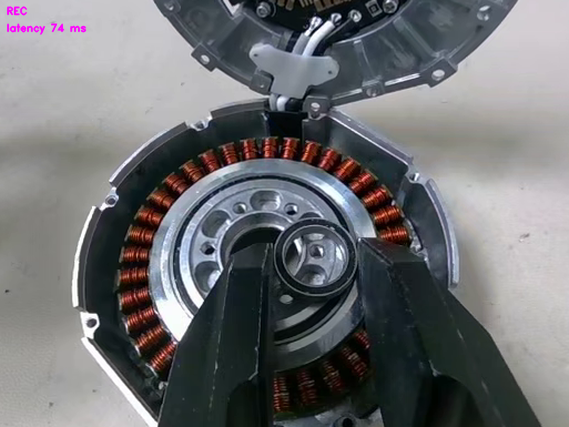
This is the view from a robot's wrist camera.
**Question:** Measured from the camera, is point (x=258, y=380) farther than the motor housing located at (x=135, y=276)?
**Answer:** no

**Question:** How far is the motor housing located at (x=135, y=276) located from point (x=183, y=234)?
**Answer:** approx. 17 millimeters

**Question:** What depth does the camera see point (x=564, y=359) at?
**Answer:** approx. 119 millimeters

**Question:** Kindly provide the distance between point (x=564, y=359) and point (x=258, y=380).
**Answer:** approx. 99 millimeters

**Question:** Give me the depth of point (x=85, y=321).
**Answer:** approx. 102 millimeters

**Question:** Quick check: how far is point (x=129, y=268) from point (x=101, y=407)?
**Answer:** approx. 40 millimeters

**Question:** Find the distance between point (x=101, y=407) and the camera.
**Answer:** approx. 117 millimeters

